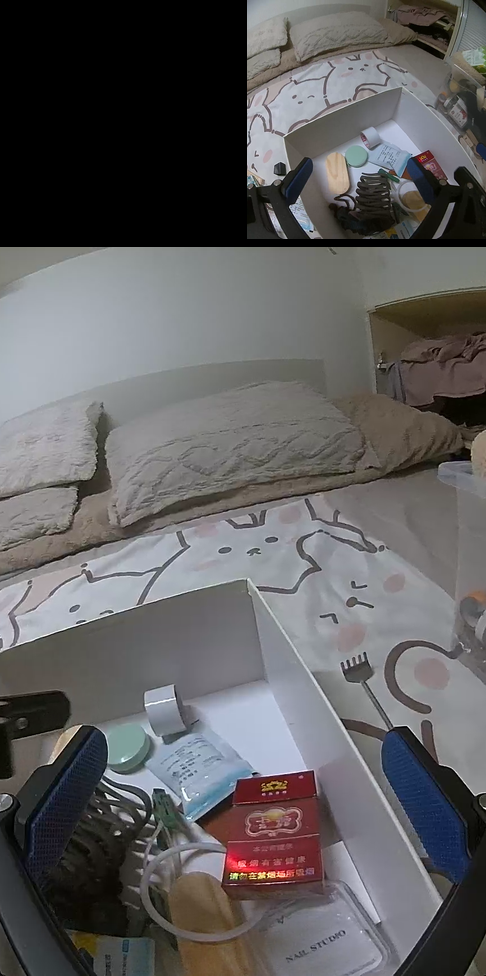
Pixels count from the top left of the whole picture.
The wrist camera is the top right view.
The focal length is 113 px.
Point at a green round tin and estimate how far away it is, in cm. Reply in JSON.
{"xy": [356, 156], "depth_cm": 24.0}
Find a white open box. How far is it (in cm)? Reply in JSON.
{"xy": [345, 114], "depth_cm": 20.1}
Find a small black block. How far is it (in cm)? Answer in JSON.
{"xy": [280, 168], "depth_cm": 20.3}
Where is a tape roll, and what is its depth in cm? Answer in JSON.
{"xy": [370, 137], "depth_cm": 23.6}
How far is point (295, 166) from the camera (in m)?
0.144
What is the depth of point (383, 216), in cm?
13.2
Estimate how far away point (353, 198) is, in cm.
19.4
